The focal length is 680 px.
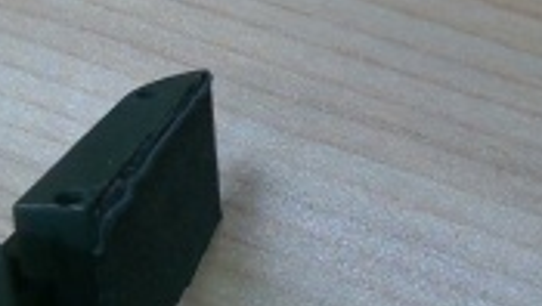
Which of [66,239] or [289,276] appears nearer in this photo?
[66,239]

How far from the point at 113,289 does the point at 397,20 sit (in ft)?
0.231

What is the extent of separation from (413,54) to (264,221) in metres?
0.037

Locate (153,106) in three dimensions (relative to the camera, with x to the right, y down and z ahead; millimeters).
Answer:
(-13, -6, 81)

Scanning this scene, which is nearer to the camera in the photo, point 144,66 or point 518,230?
point 518,230

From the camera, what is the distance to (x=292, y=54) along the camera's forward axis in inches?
4.60

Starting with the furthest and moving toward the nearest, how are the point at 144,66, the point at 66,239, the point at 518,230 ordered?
the point at 144,66 > the point at 518,230 > the point at 66,239

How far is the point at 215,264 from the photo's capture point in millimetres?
105

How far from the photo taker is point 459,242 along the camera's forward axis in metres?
0.100

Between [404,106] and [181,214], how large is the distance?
45mm

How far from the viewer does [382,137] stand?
0.108 metres

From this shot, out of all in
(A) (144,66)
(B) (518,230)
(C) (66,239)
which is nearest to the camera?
(C) (66,239)

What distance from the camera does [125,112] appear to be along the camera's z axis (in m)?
0.079

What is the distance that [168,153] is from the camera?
7.6 cm

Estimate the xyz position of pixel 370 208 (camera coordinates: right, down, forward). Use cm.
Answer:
(1.5, 0.8, 10.4)

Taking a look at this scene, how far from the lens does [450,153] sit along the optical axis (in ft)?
0.345

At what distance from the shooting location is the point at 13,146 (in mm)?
118

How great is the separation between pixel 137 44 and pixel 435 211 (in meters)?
0.059

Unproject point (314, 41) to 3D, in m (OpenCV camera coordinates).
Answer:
(0.008, -0.020, 0.117)

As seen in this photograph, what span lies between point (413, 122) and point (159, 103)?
0.148 ft

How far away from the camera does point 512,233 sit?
0.099 metres
